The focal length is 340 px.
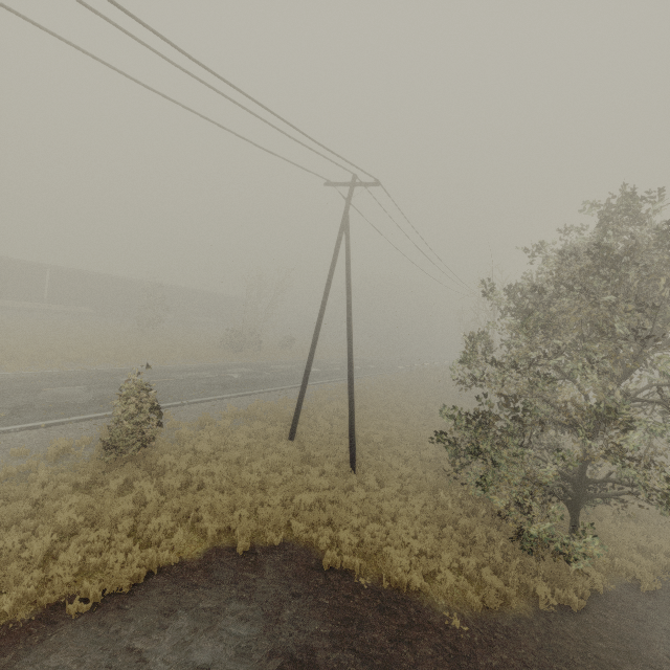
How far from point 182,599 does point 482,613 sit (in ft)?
23.5

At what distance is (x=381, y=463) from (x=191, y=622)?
9.57m

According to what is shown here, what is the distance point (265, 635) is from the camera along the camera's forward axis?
686cm

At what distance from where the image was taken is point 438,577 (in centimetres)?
875

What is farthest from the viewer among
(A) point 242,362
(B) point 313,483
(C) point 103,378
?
(A) point 242,362

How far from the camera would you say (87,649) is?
6.02m

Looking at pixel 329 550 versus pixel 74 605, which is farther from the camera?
pixel 329 550

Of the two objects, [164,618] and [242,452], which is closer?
[164,618]

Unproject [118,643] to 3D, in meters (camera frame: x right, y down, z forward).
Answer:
(-4.02, 5.73, 6.22)

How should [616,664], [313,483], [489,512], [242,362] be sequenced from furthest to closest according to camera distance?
[242,362] > [489,512] > [313,483] > [616,664]

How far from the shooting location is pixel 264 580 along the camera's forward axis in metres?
8.16

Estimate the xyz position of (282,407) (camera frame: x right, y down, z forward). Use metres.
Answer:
(-3.11, 4.28, 19.69)

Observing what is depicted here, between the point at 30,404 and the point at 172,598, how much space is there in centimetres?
1176

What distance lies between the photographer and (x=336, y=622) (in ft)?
24.3

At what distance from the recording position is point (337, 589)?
8266 mm

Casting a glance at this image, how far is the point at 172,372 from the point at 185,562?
16631mm

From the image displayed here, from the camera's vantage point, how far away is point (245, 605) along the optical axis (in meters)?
7.43

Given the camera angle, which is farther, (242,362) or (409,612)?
(242,362)

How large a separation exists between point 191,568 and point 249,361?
24214 millimetres

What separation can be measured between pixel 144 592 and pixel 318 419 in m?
12.0

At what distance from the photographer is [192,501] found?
9.74 m
